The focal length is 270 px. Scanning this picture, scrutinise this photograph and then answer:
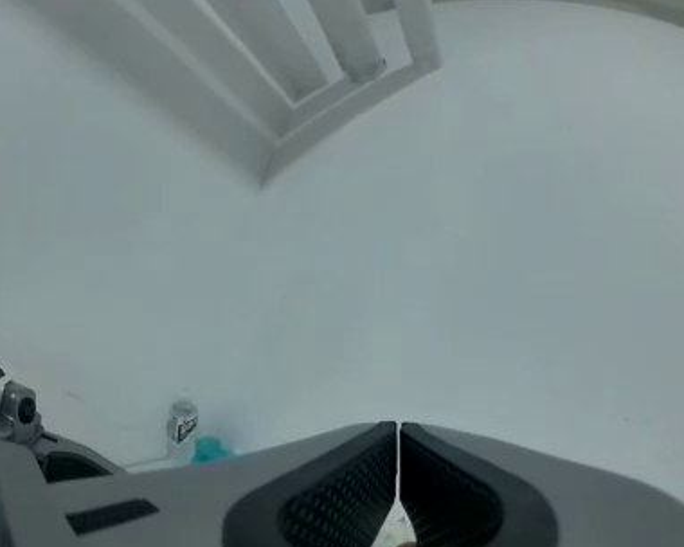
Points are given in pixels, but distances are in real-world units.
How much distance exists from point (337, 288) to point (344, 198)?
0.793ft

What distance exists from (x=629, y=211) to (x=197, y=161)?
104.7 centimetres

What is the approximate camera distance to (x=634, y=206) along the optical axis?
1.214ft

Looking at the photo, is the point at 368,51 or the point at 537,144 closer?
the point at 537,144

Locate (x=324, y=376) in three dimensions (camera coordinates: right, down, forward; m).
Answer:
(-0.044, 0.235, 0.601)

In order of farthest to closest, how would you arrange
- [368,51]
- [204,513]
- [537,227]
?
[368,51]
[537,227]
[204,513]

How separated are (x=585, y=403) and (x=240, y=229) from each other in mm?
970

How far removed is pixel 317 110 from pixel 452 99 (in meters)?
0.45

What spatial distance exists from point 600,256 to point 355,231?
21.74 inches

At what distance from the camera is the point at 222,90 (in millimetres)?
716

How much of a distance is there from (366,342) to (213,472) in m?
0.54

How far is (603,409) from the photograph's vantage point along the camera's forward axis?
317mm

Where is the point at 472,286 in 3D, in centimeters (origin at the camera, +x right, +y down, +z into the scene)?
(26.0, 2.5, 50.2)

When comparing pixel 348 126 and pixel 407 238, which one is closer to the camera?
pixel 407 238

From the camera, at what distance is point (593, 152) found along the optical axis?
43.9cm

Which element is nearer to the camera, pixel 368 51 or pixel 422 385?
pixel 422 385

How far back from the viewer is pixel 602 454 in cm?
29.3

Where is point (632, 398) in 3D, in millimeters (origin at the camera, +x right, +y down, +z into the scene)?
(527, 231, 293)

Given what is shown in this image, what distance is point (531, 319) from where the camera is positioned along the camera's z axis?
0.43 metres

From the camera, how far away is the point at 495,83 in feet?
1.98

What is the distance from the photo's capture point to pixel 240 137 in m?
0.80

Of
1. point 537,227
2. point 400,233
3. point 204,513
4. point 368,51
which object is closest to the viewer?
point 204,513

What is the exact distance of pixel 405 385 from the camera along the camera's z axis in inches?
20.14
